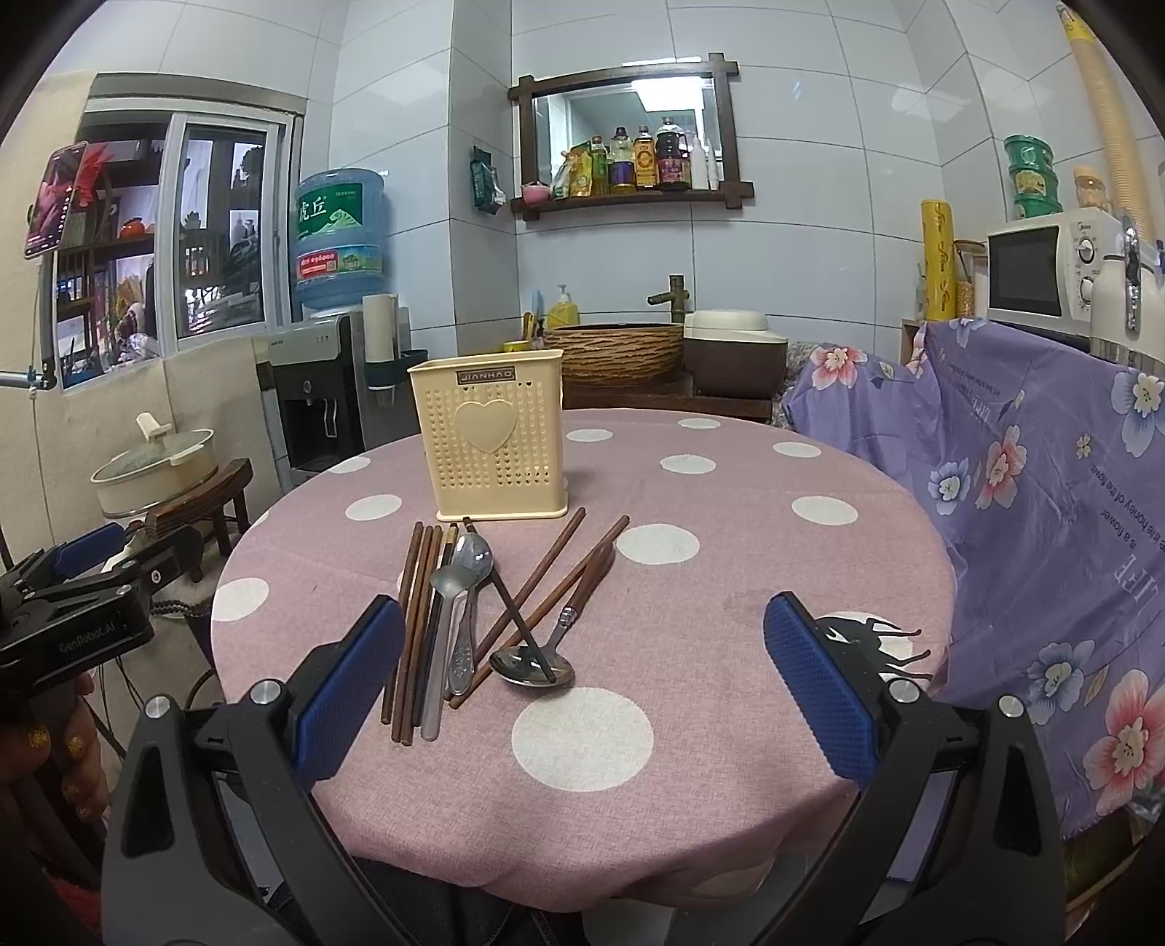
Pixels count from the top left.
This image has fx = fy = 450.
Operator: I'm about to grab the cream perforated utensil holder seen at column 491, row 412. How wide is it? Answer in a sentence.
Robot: For the cream perforated utensil holder seen at column 491, row 412, the width is 13.2 centimetres.
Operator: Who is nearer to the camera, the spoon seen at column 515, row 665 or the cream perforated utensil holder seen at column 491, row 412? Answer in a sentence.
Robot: Out of the spoon seen at column 515, row 665 and the cream perforated utensil holder seen at column 491, row 412, closest to the camera is the spoon.
